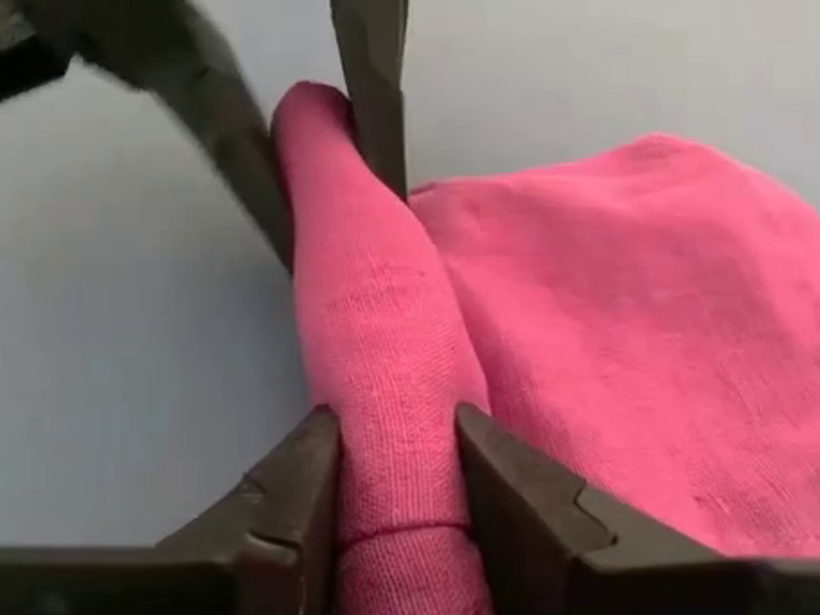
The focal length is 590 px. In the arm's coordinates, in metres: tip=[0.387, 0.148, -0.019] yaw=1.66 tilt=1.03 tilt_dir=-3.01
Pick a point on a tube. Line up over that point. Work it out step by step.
Tube: pixel (369, 306)
Going straight down, the gripper lands at: (400, 424)
Offset right in the image ≈ -0.005 m
Offset up in the image ≈ 0.011 m
Image right, in the arm's axes = (cos(yaw), sin(yaw)) = (cos(1.66), sin(1.66)) = (-0.089, 0.996)
Image up, in the arm's axes = (-sin(yaw), cos(yaw)) = (-0.996, -0.089)
Move = offset right · image right + offset up · image up = -0.005 · (-0.089, 0.996) + 0.011 · (-0.996, -0.089) = (-0.011, -0.006) m
Goal = tip + move = (0.387, 0.148) + (-0.011, -0.006) = (0.376, 0.142) m
Length of the move = √((-0.011)² + (-0.006)²) = 0.013 m
Lined up to begin with (within 0.02 m)? 0.013 < 0.02, so yes
